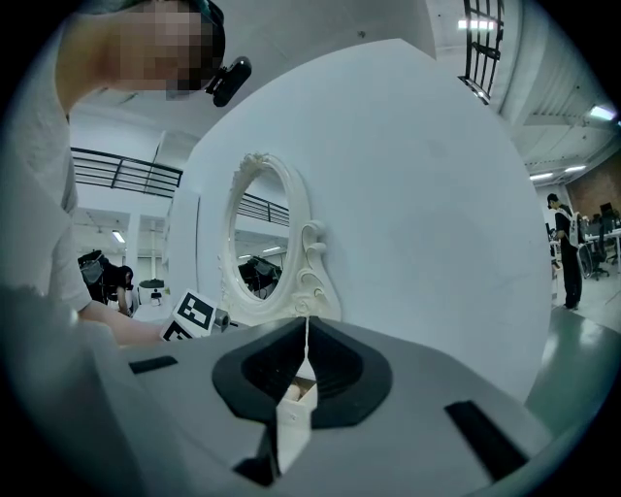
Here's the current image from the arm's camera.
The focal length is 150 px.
Between point (340, 136) and point (196, 141), the one closer to the camera is point (340, 136).
Along the camera's viewing axis, point (332, 357) is 7.2 cm out.
When point (329, 362) and point (427, 183) are compared by distance to the camera, the closer is point (329, 362).
Looking through the camera, point (375, 193) is about 34.5 cm away.
Point (428, 284) has a depth from the camera of 26.7 cm.
